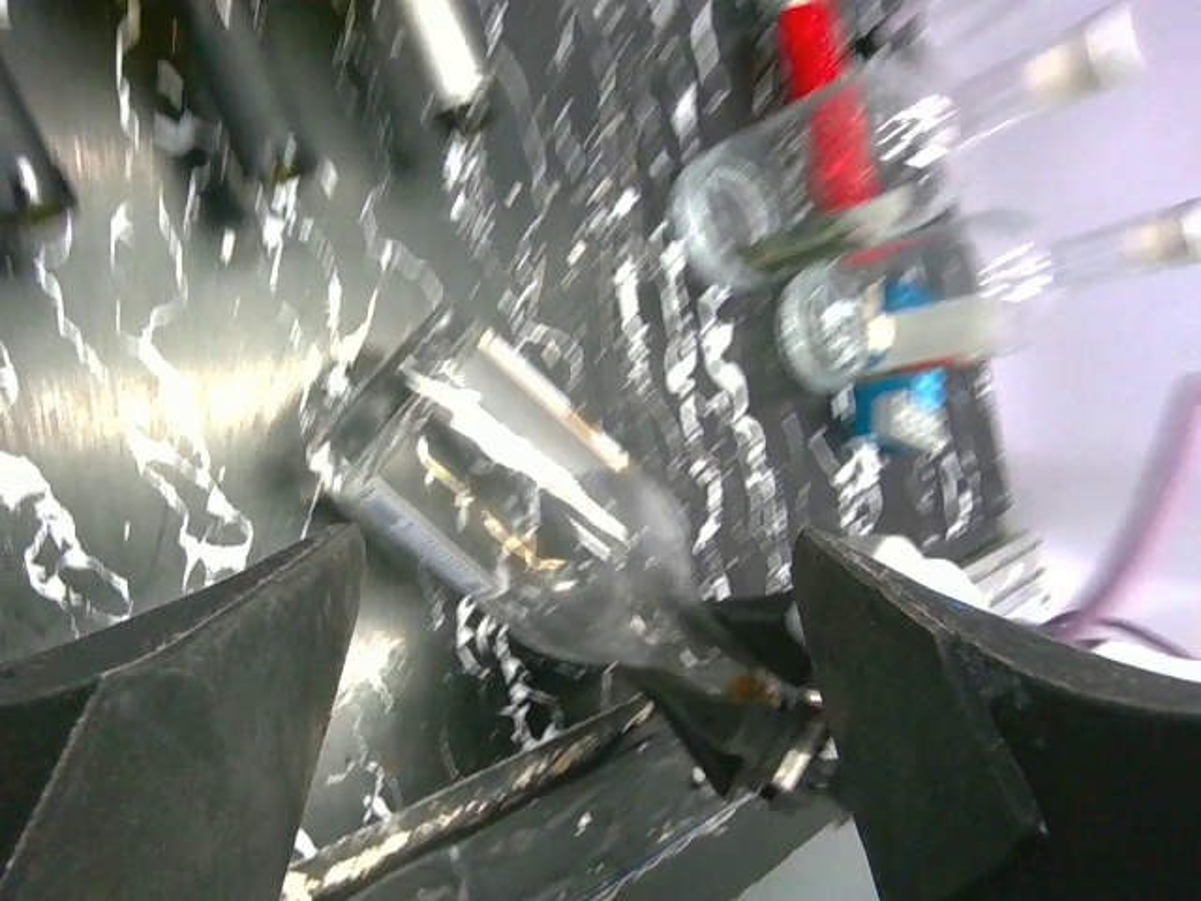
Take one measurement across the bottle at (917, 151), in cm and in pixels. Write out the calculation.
Real size ≈ 8.8 cm
Edge pixels: (869, 62), (947, 207)
Apparent size = √((947 - 869)² + (207 - 62)²) = 165 px
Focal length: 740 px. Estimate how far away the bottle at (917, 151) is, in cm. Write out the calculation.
Depth = focal length × real size / apparent size = 740 × 8.8 / 165 = 39.5 cm
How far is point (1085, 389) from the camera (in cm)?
68.9
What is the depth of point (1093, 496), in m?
0.707
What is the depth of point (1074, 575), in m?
0.738
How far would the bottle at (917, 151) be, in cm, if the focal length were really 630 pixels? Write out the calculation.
Depth = focal length × real size / apparent size = 630 × 8.8 / 165 = 33.6 cm
